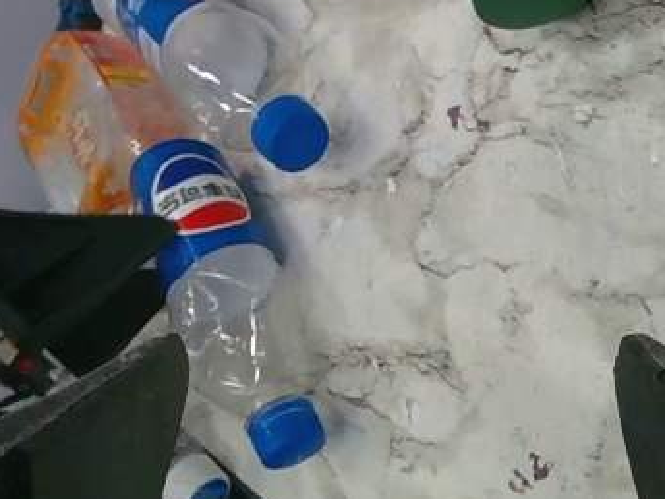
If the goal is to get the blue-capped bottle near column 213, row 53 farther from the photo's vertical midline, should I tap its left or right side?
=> right
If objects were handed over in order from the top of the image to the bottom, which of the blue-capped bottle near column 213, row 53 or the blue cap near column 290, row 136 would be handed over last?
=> the blue cap
